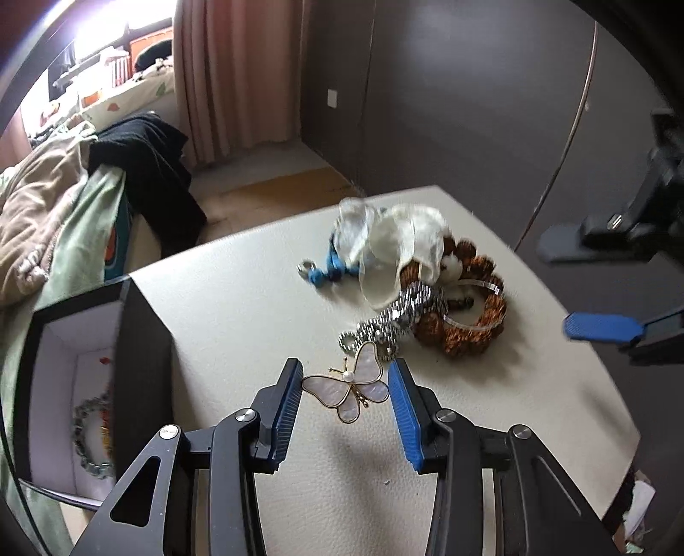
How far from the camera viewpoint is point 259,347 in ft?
0.50

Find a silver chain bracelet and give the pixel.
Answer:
[398, 319]

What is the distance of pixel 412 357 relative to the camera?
0.502 feet

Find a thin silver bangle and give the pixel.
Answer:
[475, 283]

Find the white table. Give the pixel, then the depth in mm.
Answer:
(257, 325), 160 mm

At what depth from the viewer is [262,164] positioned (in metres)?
1.23

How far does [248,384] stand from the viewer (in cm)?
13.7

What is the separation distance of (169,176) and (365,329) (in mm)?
832

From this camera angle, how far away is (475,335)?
0.14 metres

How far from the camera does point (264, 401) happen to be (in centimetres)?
8.4

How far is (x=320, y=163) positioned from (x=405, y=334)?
1.32 meters

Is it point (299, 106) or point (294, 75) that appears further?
point (299, 106)

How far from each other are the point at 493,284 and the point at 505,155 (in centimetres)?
49.6

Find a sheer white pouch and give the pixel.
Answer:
(393, 248)

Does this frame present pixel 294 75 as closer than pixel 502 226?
No

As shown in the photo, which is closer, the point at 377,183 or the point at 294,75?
the point at 377,183

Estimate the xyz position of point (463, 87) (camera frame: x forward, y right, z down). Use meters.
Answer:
(0.447, 0.297, -0.520)

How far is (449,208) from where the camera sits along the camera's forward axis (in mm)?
251

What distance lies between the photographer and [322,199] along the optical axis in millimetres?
1026

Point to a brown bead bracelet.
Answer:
(475, 308)

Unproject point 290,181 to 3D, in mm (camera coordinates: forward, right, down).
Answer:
(1117, -250, -533)

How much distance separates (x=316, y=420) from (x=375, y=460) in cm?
3.8
